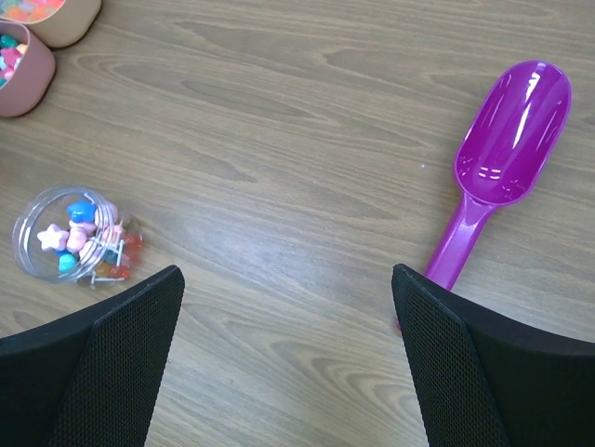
Q: Give me the depth of the point at column 424, row 234. Answer in a sentence.
A: It's about 12.0 inches away.
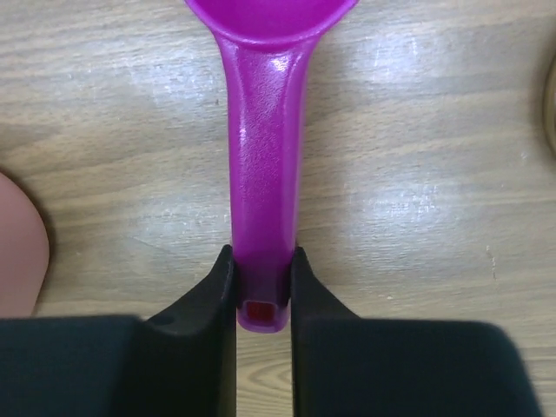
Q: Give me the depth of the point at column 517, row 241. Answer in a sentence.
A: It's about 5.6 inches away.
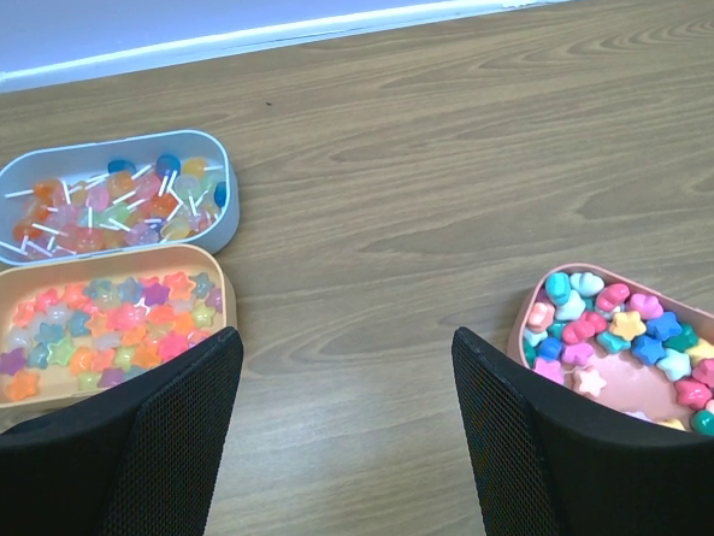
Q: Give me the depth of the point at column 460, row 124. Answer in a sentence.
A: It's about 17.3 inches away.
